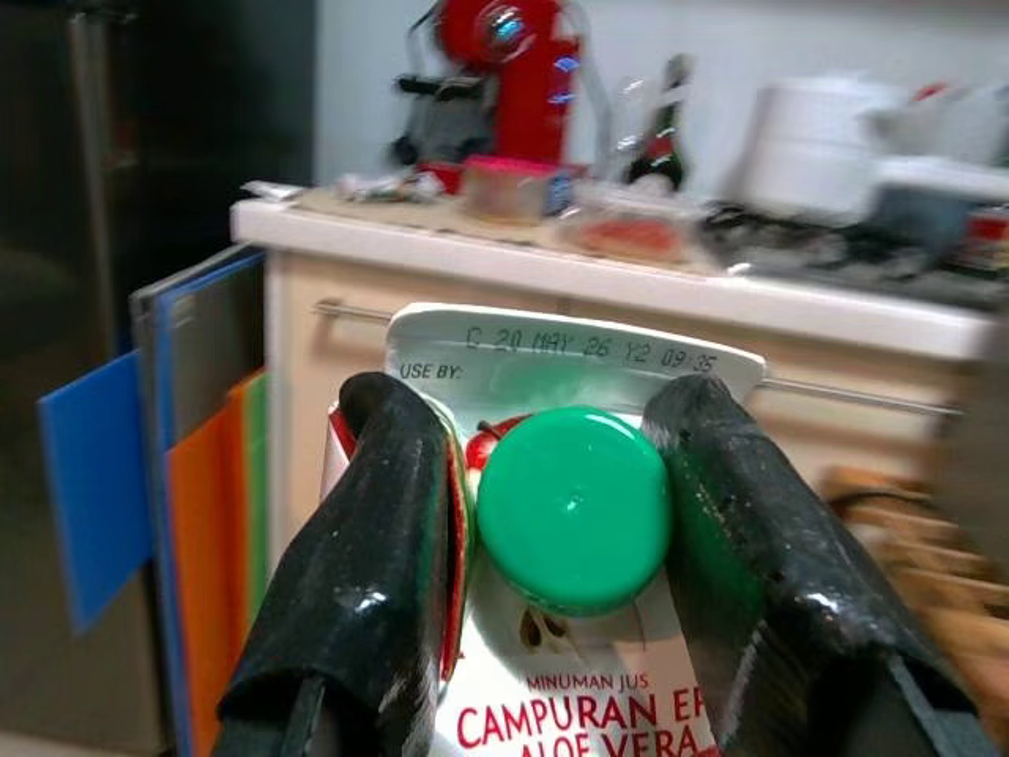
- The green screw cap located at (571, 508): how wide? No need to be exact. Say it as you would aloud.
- twenty-six millimetres
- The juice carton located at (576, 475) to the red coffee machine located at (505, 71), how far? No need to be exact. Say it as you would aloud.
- eight hundred eighty-one millimetres
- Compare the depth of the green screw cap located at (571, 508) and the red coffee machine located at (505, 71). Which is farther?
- the red coffee machine
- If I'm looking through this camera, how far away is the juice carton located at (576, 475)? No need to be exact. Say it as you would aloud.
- eighty-five millimetres
